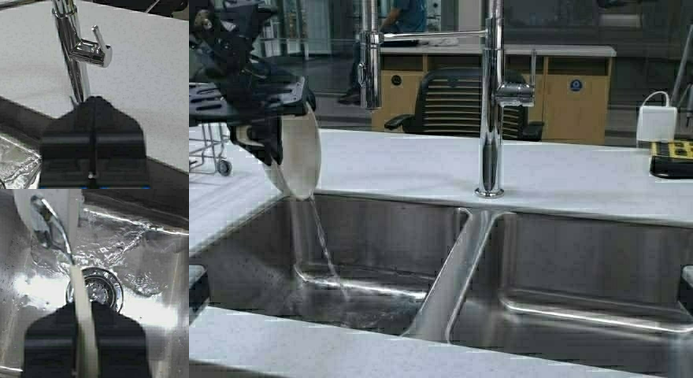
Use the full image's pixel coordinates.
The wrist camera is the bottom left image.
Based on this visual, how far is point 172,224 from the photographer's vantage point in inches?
20.30

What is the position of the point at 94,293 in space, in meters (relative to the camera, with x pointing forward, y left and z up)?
(0.479, 0.000, -0.017)

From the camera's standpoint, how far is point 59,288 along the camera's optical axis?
1.564 ft

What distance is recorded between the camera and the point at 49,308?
0.47 m

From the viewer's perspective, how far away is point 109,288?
486 millimetres

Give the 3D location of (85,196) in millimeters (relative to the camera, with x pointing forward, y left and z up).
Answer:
(496, 17, 160)

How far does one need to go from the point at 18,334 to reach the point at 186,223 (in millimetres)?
374

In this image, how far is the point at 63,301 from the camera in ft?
1.56

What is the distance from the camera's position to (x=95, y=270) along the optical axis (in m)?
0.49

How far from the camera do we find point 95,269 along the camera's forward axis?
489 millimetres

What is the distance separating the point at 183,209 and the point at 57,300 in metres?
0.28

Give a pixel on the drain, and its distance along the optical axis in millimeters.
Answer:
[99,290], 481 millimeters

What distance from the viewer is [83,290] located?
132 mm
